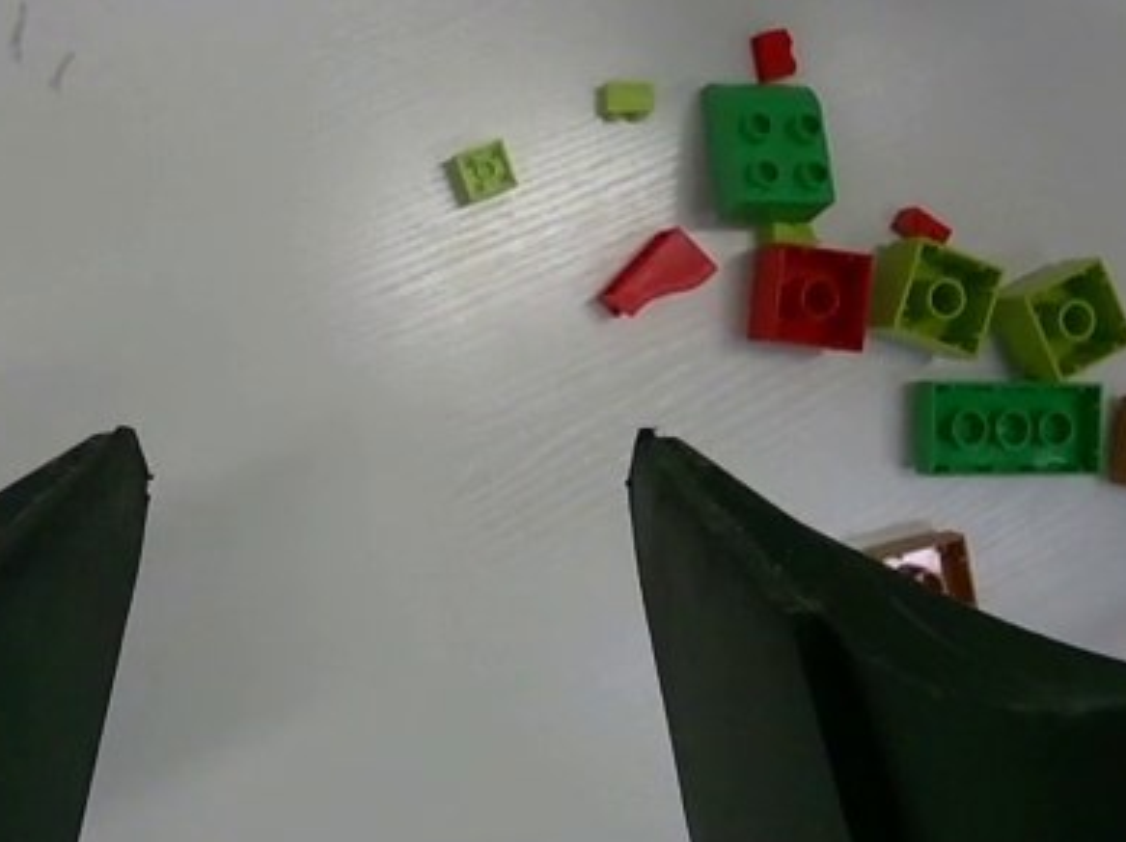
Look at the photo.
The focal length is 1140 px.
Relative to the red lego at pixel (811, 296), where is the green brick at pixel (974, 426) along the camera's left/right, up/down and forward/back axes? Measure in meters. Positive means right and down and forward.
Answer:
0.060, 0.044, 0.015
Check this for me: is the red lego at pixel (811, 296) wider than 0.051 metres?
Answer:
no
Is the green brick at pixel (974, 426) narrower than 0.014 metres or not?
Answer:
no
